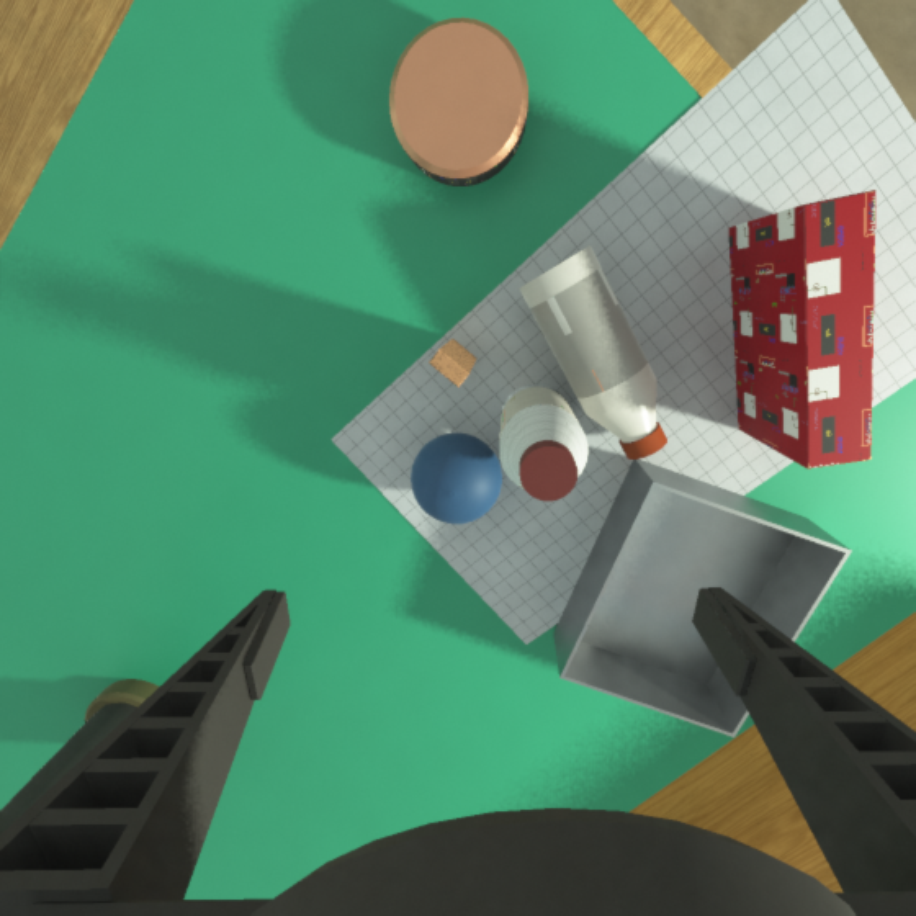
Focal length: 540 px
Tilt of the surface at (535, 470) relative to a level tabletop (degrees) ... 0 deg
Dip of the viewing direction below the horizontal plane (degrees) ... 73 deg
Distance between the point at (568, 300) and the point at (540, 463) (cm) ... 11.8 cm
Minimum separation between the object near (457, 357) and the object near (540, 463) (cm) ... 3.7 cm
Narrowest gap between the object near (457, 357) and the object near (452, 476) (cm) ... 4.2 cm
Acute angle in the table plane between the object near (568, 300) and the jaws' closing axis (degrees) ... 60 deg
